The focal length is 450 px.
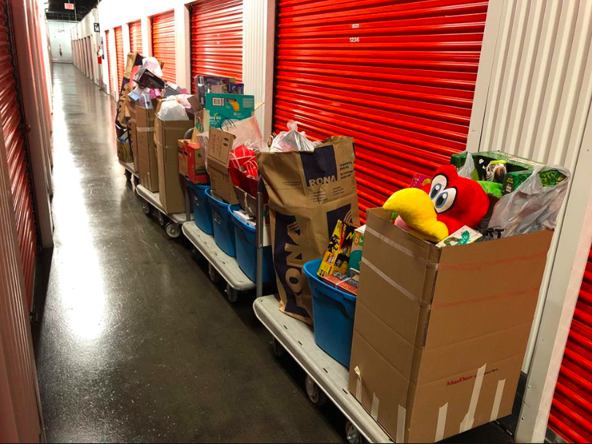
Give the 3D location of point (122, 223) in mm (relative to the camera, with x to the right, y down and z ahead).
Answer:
(-1708, 18, 4445)

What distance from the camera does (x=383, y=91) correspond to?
3100mm

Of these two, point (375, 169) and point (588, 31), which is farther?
point (375, 169)

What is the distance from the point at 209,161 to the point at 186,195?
27.4 inches

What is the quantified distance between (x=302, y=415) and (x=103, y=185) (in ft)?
15.1

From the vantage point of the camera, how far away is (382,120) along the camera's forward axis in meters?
3.14

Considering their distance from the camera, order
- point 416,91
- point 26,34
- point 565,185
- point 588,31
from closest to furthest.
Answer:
point 565,185
point 588,31
point 416,91
point 26,34

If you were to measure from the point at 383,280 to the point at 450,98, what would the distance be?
1482 mm

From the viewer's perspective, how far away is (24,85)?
357 centimetres

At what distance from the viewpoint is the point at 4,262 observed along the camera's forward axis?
1.18 m

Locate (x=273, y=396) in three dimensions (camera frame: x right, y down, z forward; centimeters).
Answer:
(-11, 83, 215)

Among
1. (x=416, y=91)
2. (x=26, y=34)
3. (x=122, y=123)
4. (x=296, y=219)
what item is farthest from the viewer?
(x=122, y=123)

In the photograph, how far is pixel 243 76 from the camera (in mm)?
4938

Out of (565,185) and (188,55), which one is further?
(188,55)

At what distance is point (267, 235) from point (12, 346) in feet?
5.23

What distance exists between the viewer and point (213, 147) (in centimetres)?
302

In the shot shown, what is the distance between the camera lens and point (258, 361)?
242 cm

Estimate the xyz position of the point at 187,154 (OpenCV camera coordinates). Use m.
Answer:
(-0.84, -0.52, 3.51)

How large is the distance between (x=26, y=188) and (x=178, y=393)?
7.67 ft

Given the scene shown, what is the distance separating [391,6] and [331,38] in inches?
28.5

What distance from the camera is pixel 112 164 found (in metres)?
6.80

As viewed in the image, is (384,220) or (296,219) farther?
(296,219)

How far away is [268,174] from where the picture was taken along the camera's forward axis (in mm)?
2139
